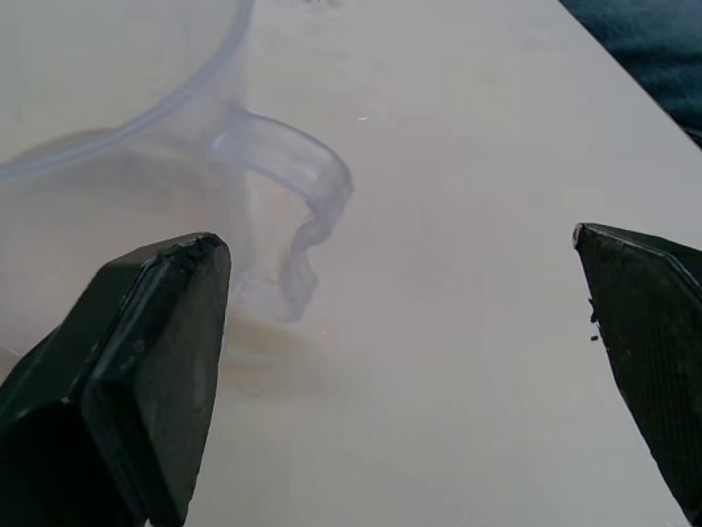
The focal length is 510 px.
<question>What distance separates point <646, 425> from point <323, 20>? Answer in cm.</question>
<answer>28.1 centimeters</answer>
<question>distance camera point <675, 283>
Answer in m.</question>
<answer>0.068 meters</answer>
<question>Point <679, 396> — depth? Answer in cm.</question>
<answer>6.6 centimeters</answer>
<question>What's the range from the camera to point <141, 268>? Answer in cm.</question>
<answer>7.2 centimeters</answer>
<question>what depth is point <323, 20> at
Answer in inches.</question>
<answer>11.6 inches</answer>
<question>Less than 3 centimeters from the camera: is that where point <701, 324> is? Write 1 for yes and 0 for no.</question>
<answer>0</answer>
